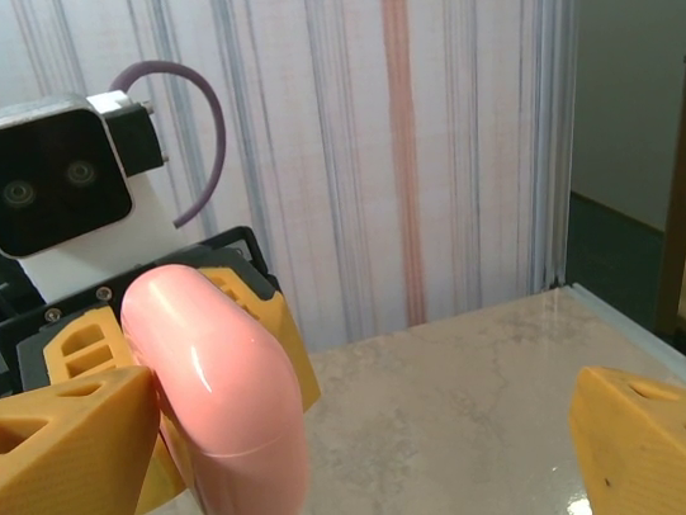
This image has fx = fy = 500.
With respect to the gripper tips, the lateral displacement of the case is 2.3 centimetres left.
